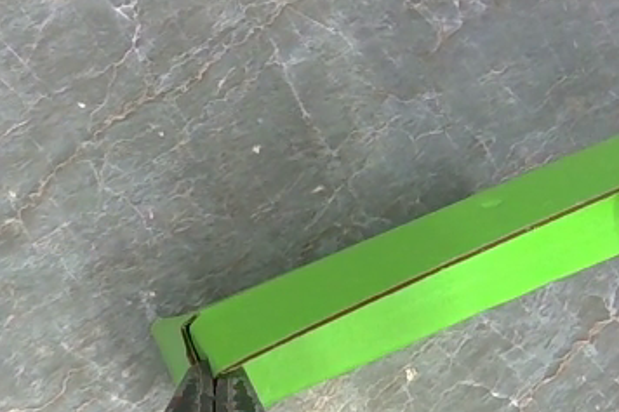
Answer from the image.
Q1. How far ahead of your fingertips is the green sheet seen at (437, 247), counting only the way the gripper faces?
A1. 27 mm.

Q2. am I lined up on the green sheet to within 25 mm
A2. No.

